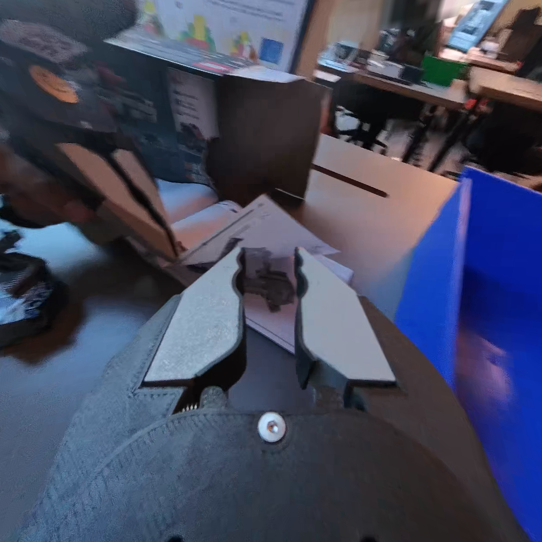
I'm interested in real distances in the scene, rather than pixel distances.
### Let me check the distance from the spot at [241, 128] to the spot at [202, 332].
about 0.249 meters

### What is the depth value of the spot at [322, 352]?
about 0.071 meters

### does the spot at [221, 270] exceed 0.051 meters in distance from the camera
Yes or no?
yes

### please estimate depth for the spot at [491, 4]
about 1.430 meters

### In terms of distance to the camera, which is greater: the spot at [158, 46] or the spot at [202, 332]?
the spot at [158, 46]

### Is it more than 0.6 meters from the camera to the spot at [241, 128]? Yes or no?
no

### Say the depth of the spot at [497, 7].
about 1.410 meters

